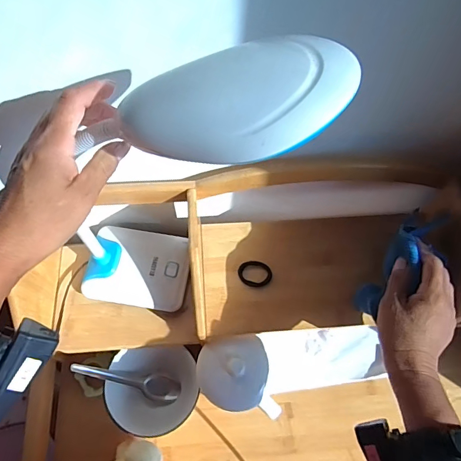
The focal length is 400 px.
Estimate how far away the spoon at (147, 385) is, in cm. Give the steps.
Edges: (72, 364), (176, 400)
Physical span across the line of sight ≈ 15.0 cm
Span in the image = √((176 − 72)² + (400 − 364)²) = 110 px
Distance = focal length × physical span ÷ span in the image = 400 × 15.0 ÷ 110 = 54.5 cm
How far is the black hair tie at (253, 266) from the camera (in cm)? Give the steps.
Edges: (237, 274), (272, 274)
Physical span across the line of sight ≈ 4.6 cm
Span in the image = 272 − 237 = 35 px
Distance = focal length × physical span ÷ span in the image = 400 × 4.6 ÷ 35 = 52.6 cm
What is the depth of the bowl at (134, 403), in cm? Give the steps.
Edges: (103, 391), (199, 391)
Physical span across the line of sight ≈ 13.2 cm
Span in the image = 199 − 103 = 96 px
Distance = focal length × physical span ÷ span in the image = 400 × 13.2 ÷ 96 = 55.0 cm
